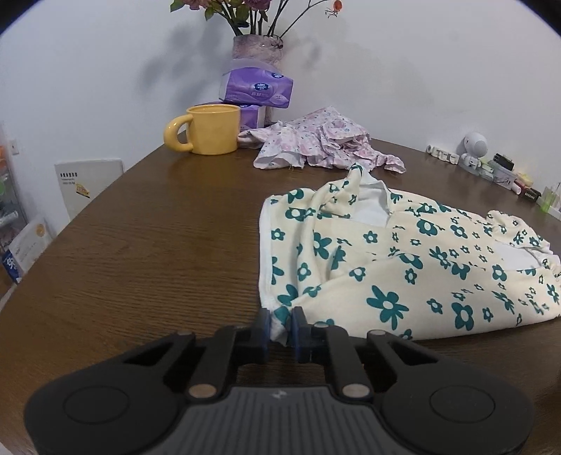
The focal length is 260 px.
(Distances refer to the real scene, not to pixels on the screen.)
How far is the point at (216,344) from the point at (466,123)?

approx. 0.929 metres

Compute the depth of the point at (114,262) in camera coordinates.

approx. 0.204 metres

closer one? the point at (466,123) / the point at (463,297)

the point at (463,297)

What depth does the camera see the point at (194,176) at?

approx. 0.345 metres

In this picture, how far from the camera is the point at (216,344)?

approx. 0.084 metres

